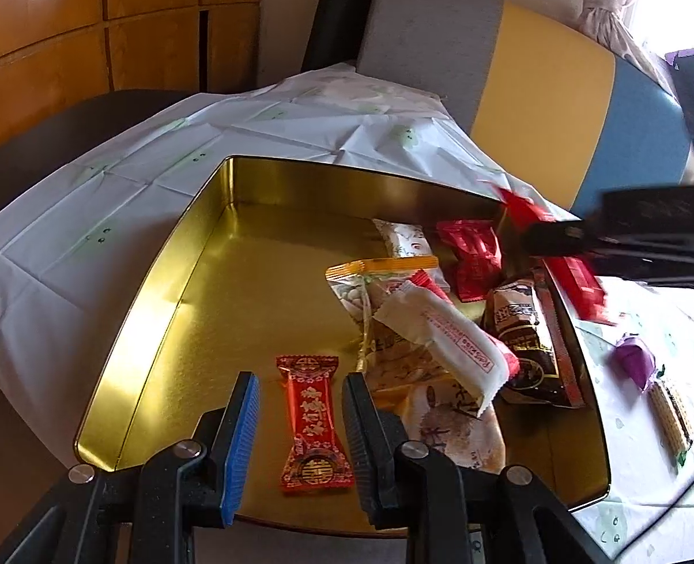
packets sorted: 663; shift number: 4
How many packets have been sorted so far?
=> 663 packets
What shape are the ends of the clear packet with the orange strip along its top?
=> The end with the orange strip is a flat, fairly straight sealed edge.
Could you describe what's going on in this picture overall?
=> A pair of dark gripper jaws reaches towards a shiny open container holding assorted wrapped packets. It sits on a creased pale covering, with a striped padded backrest and wooden panels behind. Another dark object comes in from the right beside a blurred red wrapper.
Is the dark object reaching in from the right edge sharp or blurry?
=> Blurry
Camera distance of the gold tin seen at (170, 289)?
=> 21.6 cm
